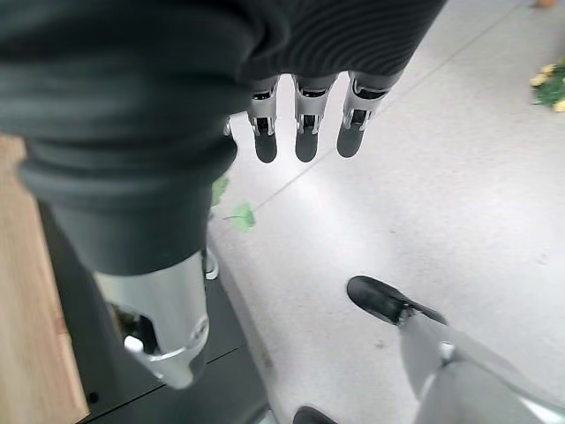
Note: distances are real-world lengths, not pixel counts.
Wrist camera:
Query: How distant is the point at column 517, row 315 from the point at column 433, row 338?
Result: 0.32 metres.
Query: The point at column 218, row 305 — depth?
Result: 0.59 metres.
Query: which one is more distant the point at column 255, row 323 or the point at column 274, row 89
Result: The point at column 255, row 323.
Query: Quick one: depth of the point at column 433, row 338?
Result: 0.28 metres.
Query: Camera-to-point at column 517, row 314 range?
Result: 0.47 metres.
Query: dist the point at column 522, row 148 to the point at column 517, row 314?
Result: 0.30 metres.
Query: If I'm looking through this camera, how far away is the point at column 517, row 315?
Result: 0.47 metres.
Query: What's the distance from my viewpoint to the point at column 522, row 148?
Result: 0.51 metres.
